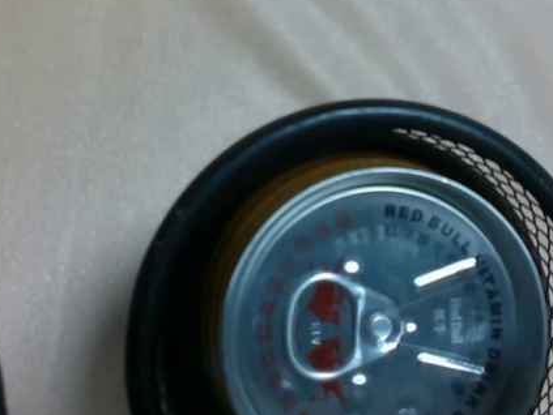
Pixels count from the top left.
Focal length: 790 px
Prompt: Which is further into the scene, the orange-brown tin can at 379,324 or point 140,214?
Response: point 140,214

Prompt: Calculate the distance from the orange-brown tin can at 379,324 to point 140,214.
Response: 0.106 m

Prompt: Point 46,225 and point 15,187: distance?
Response: 0.014 m

Prompt: Point 182,33 vs point 451,368: how much deeper into the scene is the first?
Response: 0.083 m

Prompt: How much further from the camera does point 46,225 appear to be than point 336,195?
Response: 0.088 m

Prompt: Quick one: depth of point 15,187?
Response: 0.226 m

Prompt: What distance is point 412,295 from the camera at?
Response: 0.144 m

